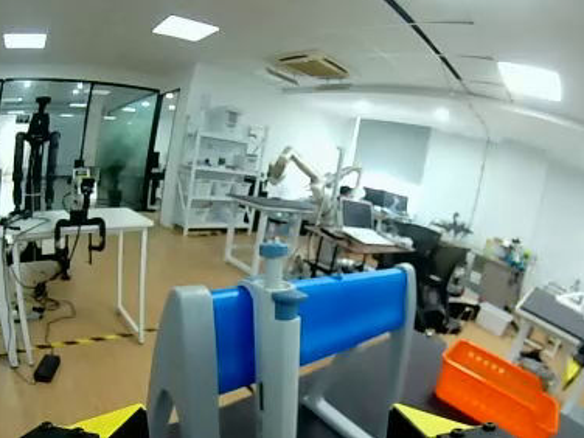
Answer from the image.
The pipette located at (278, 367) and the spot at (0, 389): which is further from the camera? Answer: the spot at (0, 389)
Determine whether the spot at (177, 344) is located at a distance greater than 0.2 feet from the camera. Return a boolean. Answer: true
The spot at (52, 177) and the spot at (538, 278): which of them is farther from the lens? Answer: the spot at (538, 278)
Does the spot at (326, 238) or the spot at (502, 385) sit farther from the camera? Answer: the spot at (326, 238)
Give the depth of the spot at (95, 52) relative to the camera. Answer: ~12.3 feet
